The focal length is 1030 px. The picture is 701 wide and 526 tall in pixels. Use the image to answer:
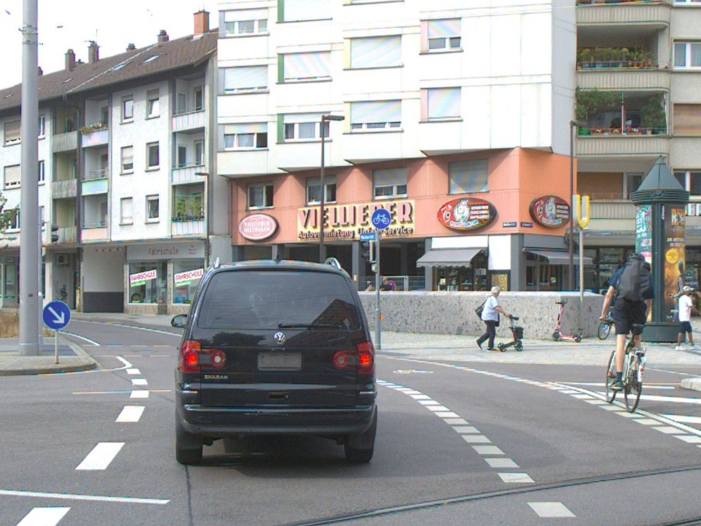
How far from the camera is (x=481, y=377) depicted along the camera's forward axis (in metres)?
18.7

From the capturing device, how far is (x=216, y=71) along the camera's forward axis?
54267 mm

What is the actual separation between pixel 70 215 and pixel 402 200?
27.6m

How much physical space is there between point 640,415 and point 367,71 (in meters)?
35.0

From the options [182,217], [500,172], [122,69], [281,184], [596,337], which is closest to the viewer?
[596,337]

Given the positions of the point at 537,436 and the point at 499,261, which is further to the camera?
the point at 499,261

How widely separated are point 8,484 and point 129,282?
51.8m

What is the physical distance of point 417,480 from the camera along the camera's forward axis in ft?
27.2

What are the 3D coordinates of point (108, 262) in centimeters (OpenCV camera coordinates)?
(-1498, -5, 6328)

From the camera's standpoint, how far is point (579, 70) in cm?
4540

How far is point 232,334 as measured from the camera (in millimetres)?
8021

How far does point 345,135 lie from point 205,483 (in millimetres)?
38933

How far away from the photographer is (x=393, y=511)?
7.24 m

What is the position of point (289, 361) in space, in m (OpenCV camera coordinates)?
(-0.48, 0.74, 8.05)

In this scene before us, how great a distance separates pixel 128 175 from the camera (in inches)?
2323

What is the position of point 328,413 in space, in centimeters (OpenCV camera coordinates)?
(-18, 112, 805)

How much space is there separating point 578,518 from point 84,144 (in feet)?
193

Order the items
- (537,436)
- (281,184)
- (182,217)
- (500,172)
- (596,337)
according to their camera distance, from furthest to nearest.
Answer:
1. (182,217)
2. (281,184)
3. (500,172)
4. (596,337)
5. (537,436)

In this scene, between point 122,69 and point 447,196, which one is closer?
point 447,196

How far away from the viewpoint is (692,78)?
46.0m

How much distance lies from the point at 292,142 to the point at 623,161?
1544cm

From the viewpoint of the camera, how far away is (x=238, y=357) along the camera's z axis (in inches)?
316

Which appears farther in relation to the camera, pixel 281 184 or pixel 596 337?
pixel 281 184
